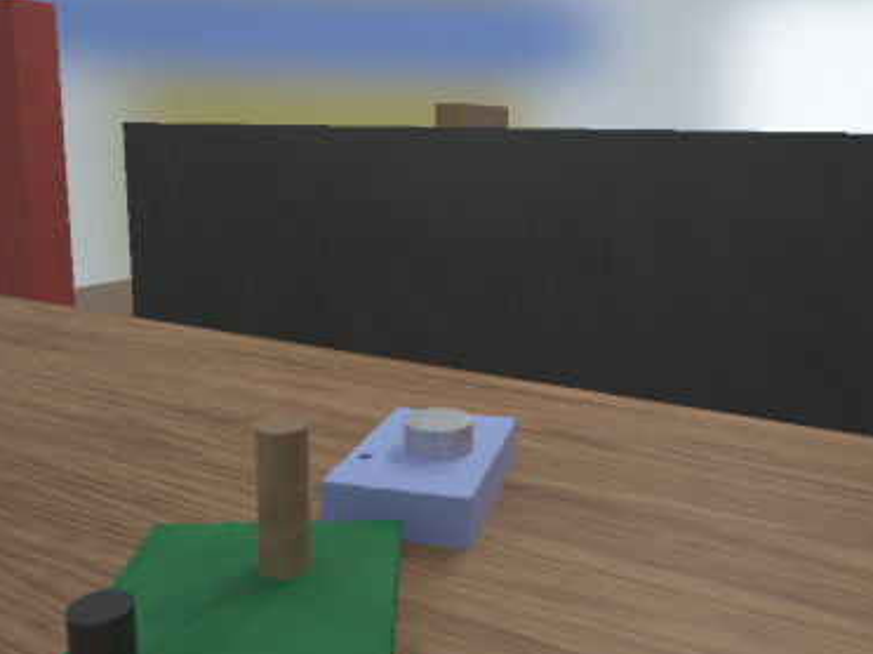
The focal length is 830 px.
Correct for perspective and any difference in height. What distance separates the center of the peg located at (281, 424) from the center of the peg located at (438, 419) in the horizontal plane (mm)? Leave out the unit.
100
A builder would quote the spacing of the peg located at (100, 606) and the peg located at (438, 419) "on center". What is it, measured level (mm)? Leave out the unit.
168
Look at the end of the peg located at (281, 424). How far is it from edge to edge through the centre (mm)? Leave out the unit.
18
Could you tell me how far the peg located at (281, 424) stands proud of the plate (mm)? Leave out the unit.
52
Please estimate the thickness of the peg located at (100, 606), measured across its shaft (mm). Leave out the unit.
18
